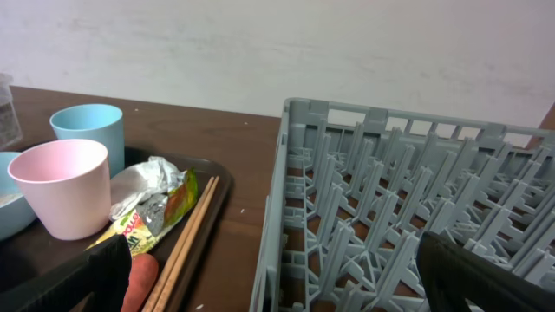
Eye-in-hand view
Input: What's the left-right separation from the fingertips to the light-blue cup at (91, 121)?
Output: Left: 238 mm.
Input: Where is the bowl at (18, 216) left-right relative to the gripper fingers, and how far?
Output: Left: 255 mm.
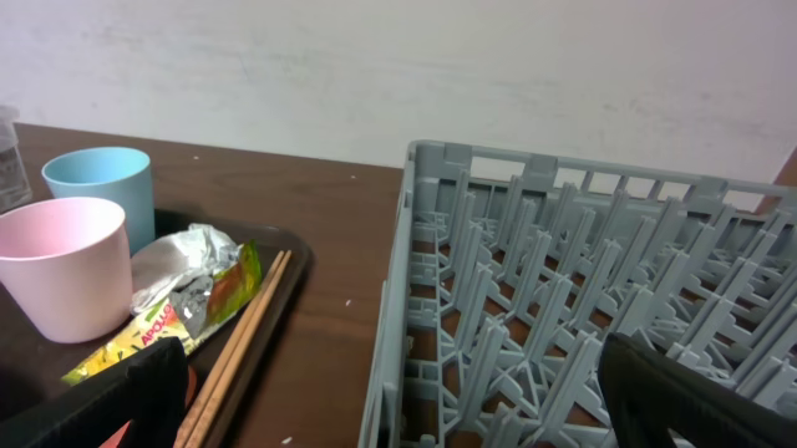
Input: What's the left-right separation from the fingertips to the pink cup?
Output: Left: 200 mm.
